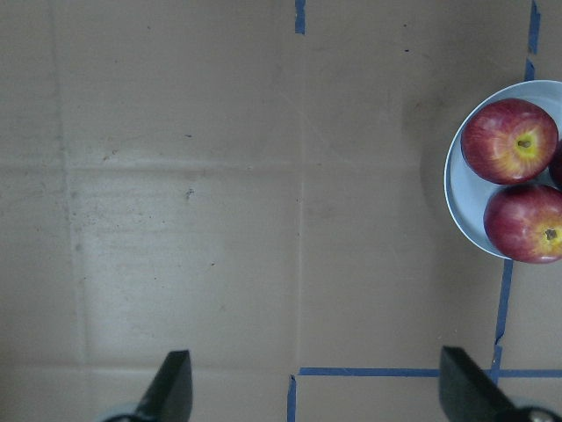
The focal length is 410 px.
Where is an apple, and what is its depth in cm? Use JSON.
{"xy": [510, 136], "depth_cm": 35.5}
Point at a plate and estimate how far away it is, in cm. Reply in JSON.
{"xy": [469, 192], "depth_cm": 42.7}
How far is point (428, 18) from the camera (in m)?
0.402
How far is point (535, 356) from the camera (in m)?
0.468
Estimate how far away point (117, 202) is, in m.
0.435
